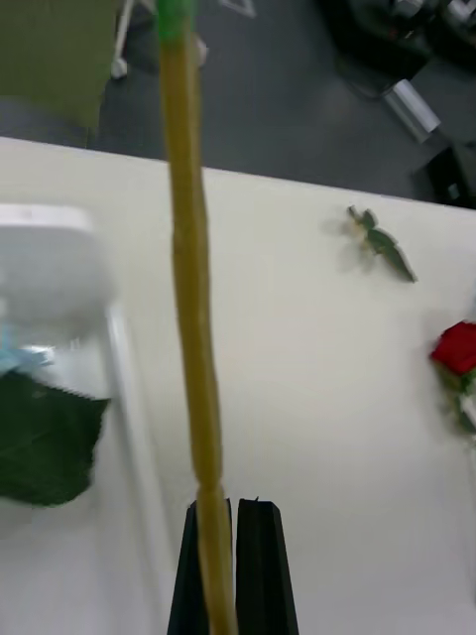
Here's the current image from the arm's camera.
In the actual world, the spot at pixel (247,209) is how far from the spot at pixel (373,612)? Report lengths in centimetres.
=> Around 42.7cm
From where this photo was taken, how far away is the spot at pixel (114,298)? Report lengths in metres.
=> Around 0.298m
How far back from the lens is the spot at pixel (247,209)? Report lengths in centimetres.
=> Around 46.1cm
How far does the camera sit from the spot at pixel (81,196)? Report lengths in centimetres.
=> Around 36.6cm
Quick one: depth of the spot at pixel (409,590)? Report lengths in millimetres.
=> Around 375mm
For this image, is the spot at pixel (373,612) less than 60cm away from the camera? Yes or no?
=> Yes
